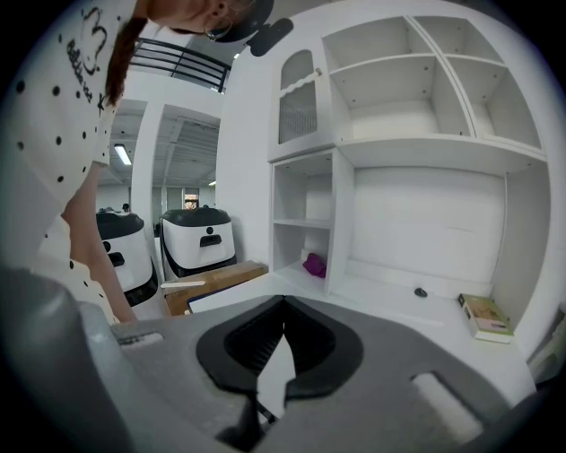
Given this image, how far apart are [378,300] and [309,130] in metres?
0.632

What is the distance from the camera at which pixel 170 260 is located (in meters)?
0.781

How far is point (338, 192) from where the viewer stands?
39.2cm

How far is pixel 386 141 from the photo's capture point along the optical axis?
27.7 cm

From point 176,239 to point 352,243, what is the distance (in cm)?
104.2

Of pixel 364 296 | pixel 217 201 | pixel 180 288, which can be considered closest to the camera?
pixel 364 296

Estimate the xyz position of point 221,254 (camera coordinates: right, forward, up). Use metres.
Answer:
(-0.478, 0.990, -0.214)

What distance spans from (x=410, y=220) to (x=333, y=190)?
0.356 meters

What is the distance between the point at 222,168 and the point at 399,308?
1.885 m

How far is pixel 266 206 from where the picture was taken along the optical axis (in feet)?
3.139

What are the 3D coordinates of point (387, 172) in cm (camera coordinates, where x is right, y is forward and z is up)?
(42.9, 45.3, 22.2)

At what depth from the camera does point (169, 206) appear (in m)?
4.658

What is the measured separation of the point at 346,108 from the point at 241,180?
3.208ft

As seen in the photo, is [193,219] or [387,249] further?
[193,219]

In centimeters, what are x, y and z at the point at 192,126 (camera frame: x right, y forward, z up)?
(-162.2, 185.5, 177.9)

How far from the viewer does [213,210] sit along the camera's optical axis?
98.0 centimetres

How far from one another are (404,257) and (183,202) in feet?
21.182

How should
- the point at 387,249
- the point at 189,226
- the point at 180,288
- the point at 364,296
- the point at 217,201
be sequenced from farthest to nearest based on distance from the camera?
the point at 217,201, the point at 189,226, the point at 180,288, the point at 387,249, the point at 364,296

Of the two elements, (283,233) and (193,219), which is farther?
(193,219)

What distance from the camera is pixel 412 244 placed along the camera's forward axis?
1.354ft

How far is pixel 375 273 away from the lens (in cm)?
50.6

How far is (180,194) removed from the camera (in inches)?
198.99

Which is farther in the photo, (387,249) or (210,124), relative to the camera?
(210,124)
